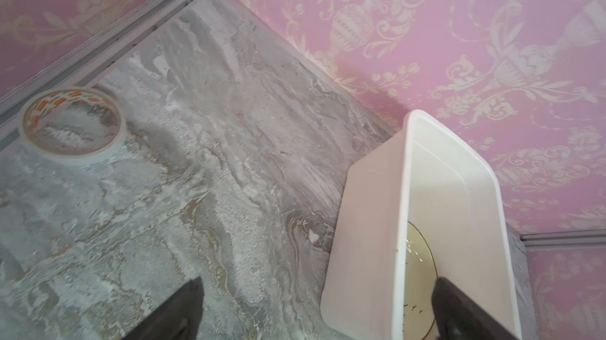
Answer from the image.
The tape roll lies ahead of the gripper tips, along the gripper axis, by 224 mm.
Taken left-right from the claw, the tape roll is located 301 mm to the left.
